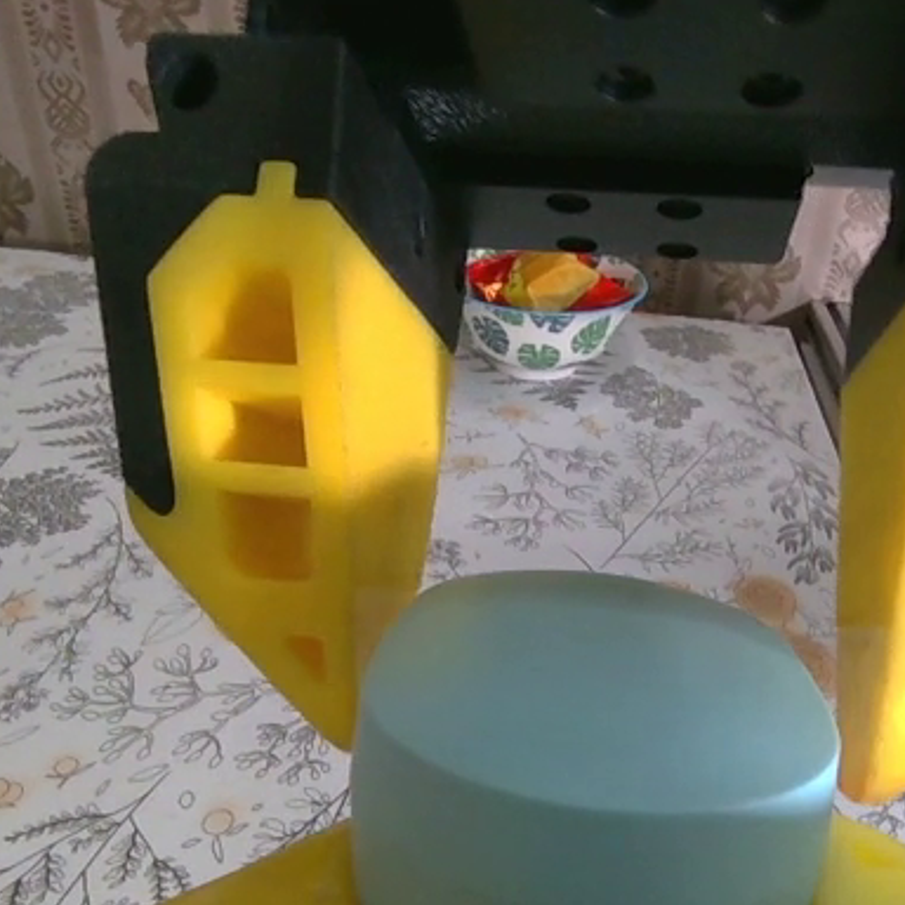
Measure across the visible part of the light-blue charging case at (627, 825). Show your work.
True size ≈ 3.6 cm
Edges: (351, 793), (826, 849)
Size in pixels = √((826 - 351)² + (849 - 793)²) = 478 px
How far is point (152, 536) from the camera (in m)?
0.10
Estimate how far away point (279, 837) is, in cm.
27.2
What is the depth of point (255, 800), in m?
0.28
